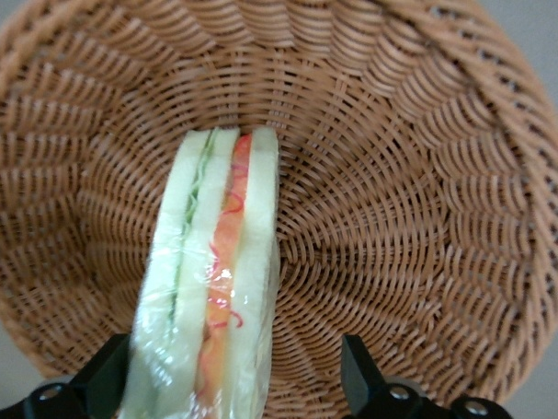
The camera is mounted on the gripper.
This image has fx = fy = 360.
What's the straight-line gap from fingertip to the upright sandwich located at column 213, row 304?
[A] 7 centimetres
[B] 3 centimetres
[B] 3 centimetres
